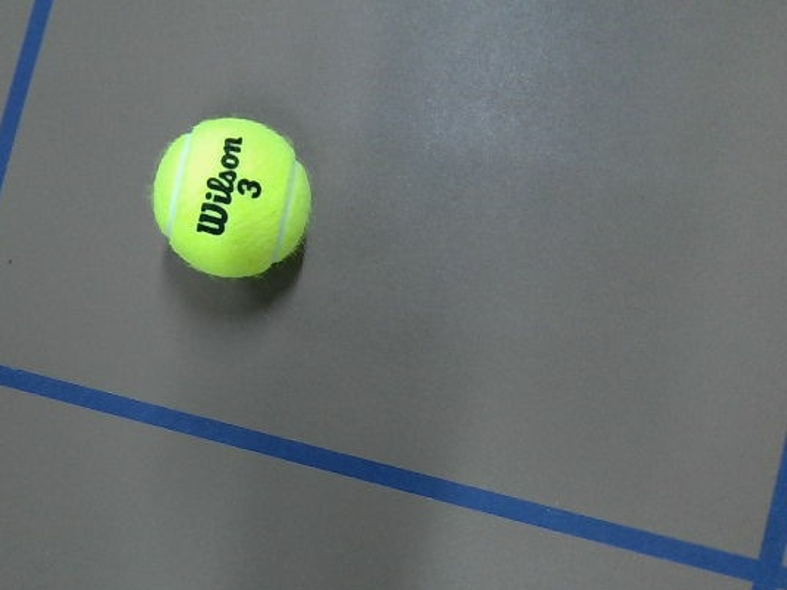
[request] What does the Wilson tennis ball measure across, in centimetres? Just the number.
[reply] 6.3
[request] What's the depth to the Wilson tennis ball, in centimetres? Just the number.
[reply] 27.2
